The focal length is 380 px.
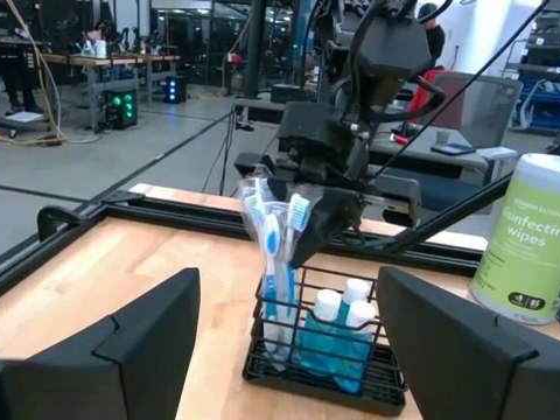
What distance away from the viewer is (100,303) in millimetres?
448

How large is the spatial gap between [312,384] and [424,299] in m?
0.321

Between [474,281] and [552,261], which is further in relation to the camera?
[474,281]

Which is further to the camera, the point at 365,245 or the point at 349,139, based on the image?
the point at 365,245

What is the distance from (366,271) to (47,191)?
2865mm

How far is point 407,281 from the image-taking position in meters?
0.095

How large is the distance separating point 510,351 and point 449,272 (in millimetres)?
624

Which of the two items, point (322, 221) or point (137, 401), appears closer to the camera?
point (137, 401)

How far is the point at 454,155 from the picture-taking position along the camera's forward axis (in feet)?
3.856

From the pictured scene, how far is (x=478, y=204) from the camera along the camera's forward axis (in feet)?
1.940

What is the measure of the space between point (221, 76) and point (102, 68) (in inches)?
67.36

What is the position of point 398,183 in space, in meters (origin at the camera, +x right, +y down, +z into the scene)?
(0.102, -0.023, 0.338)

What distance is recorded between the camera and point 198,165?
12.187 ft

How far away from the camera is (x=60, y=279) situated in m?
0.479

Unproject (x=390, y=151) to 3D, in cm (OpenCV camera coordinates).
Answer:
(33.4, -18.0, 118.3)

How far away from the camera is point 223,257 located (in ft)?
1.925

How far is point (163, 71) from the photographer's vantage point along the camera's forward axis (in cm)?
564.4

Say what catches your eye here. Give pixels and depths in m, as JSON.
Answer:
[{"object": "wrapped toothbrushes", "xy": [272, 238], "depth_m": 0.289}]
